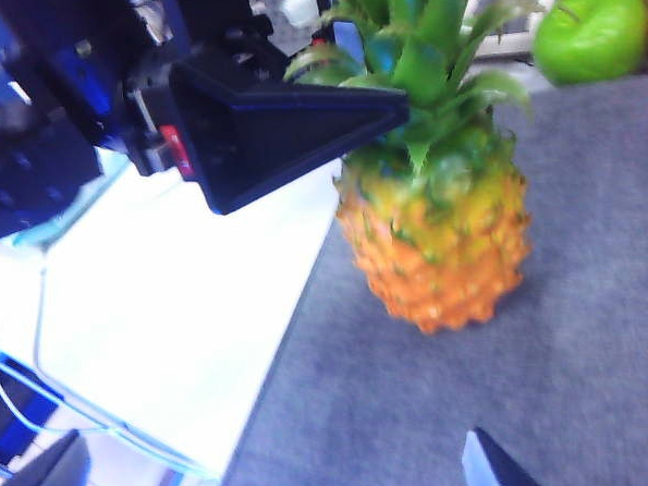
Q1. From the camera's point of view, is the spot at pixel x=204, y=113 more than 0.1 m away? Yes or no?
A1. Yes.

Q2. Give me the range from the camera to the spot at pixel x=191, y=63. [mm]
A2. Around 185 mm.

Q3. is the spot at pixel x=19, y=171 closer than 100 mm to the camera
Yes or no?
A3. No.

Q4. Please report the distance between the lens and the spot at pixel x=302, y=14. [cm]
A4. Around 61.5 cm.

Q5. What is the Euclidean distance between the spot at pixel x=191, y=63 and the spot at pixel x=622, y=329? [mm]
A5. Around 251 mm.

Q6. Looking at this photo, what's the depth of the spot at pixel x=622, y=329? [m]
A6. Around 0.266 m.

